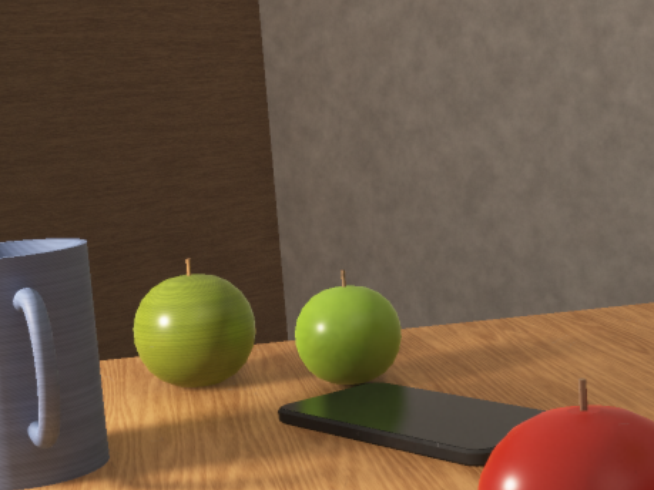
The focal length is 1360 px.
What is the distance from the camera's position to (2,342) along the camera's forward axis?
0.64m

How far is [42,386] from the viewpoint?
609 mm

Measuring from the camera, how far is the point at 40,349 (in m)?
0.61

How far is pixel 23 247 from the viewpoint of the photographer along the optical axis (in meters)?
0.72

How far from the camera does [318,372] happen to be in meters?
0.81

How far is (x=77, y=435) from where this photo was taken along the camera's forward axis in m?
0.66

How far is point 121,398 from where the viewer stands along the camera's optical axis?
836mm

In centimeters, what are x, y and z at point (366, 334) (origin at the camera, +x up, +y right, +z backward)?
(-5.2, 2.3, -79.3)

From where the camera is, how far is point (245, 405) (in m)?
0.79

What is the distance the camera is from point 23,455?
64.3 centimetres
